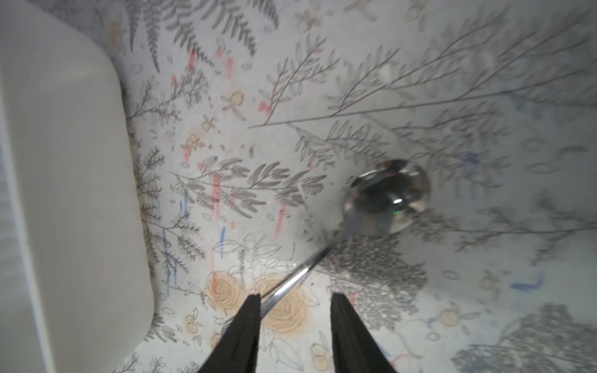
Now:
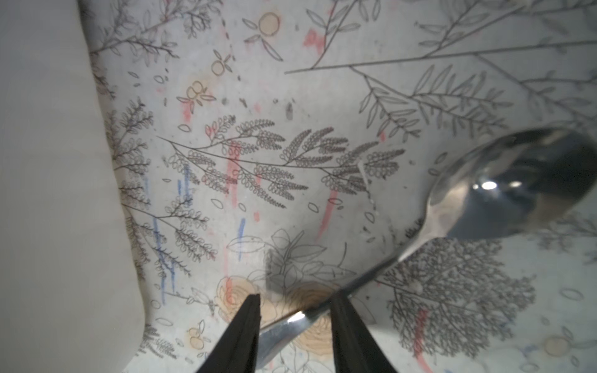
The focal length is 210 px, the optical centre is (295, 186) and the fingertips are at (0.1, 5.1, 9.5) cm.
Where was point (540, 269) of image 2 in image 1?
[427, 256]
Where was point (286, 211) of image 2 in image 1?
[252, 220]
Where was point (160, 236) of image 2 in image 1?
[167, 242]
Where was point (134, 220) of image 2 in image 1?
[149, 231]
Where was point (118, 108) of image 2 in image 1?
[142, 153]
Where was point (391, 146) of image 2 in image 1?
[317, 173]
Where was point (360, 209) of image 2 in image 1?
[301, 217]
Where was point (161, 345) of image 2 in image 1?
[165, 331]
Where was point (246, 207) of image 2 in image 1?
[225, 219]
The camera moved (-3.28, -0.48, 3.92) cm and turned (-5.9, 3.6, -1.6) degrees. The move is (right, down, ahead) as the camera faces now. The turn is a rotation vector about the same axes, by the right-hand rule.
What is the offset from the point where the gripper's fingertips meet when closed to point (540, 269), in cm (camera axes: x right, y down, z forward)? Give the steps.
Same point in image 1: (427, 256)
Lens distortion: small
Without the rotation = (427, 256) rotated by (5.9, -3.6, 1.6) degrees = (404, 234)
Parallax in x = 404 − 540 = -136 px
Pixels from centre = 404 − 295 = 109 px
Depth = (focal length × move right − pixels from centre × move ahead) ÷ parallax = (210 × (-3.28) − 109 × 3.92) ÷ (-136) = (-688.8 − 427.28) ÷ (-136) = -1116.08 ÷ (-136) = 8.2 cm
Right of the camera ≈ 9.7 cm
Down from the camera ≈ 3.1 cm
Offset = (right, down, depth) − fingertips = (9.7, 3.1, 8.2) − (0.1, 5.1, 9.5) = (9.6, -2.0, -1.3) cm
Would the fingertips close on that exact spot? no
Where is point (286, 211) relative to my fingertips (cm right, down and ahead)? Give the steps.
Same point in image 1: (252, 220)
Lens distortion: small
Without the rotation = (252, 220) rotated by (5.9, -3.6, 1.6) degrees = (238, 197)
Parallax in x = 238 − 286 = -48 px
Pixels from centre = 238 − 295 = -57 px
Depth = (focal length × move right − pixels from centre × move ahead) ÷ parallax = (210 × (-3.28) − (-57) × 3.92) ÷ (-48) = (-688.8 − (-223.44)) ÷ (-48) = -465.36 ÷ (-48) = 9.7 cm
Right of the camera = (x − centre x) × depth ÷ focal length = (286 − 295) × 9.7 ÷ 210 = -0.4 cm
Down from the camera = (y − centre y) × depth ÷ focal length = (211 − 186) × 9.7 ÷ 210 = 1.2 cm
Offset = (right, down, depth) − fingertips = (-0.4, 1.2, 9.7) − (0.1, 5.1, 9.5) = (-0.5, -3.9, 0.2) cm
Would the fingertips close on that exact spot? no
